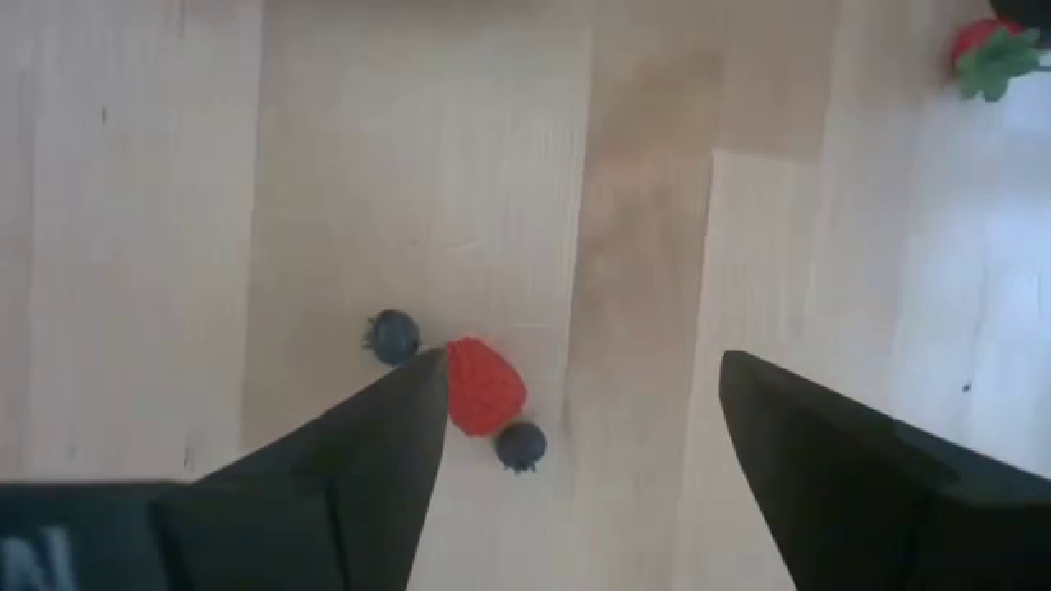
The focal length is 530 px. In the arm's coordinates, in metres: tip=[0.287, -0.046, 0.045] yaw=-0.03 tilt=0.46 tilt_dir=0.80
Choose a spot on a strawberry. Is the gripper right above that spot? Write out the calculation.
Strawberry: at (485, 389)
Where the gripper would land: (508, 356)
Error right in the image ≈ -0.008 m
Error up in the image ≈ -0.008 m
Image right, in the arm's axes = (cos(yaw), sin(yaw)) = (cos(-0.03), sin(-0.03)) = (1.000, -0.030)
Image up, in the arm's axes = (-sin(yaw), cos(yaw)) = (0.030, 1.000)
Move = error right × image right + error up × image up = -0.008 × (1.000, -0.030) + (-0.008) × (0.030, 1.000) = (-0.008, -0.008) m
Target = tip + move = (0.287, -0.046) + (-0.008, -0.008) = (0.279, -0.054) m
Length of the move = √((-0.008)² + (-0.008)²) = 0.011 m
Lined up (within 0.02 m)? 0.011 < 0.02, so yes
